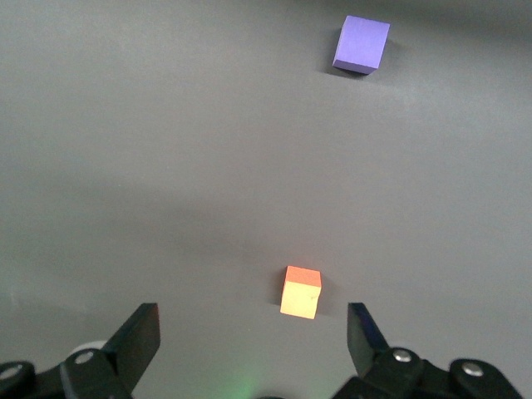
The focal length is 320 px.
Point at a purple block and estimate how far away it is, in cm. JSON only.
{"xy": [362, 45], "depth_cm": 45.0}
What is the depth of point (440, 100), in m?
0.509
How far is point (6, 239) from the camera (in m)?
0.648
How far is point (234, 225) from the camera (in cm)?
59.2
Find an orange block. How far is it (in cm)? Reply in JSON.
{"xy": [300, 291], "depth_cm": 54.0}
